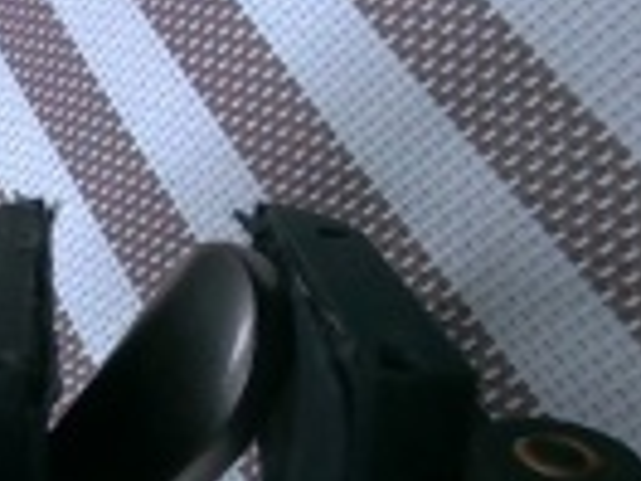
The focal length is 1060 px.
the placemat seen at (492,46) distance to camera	13 cm.
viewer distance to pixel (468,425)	8 cm.
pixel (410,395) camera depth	7 cm.
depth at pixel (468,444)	8 cm.
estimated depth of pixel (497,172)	12 cm.
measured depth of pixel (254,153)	14 cm.
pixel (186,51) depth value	14 cm.
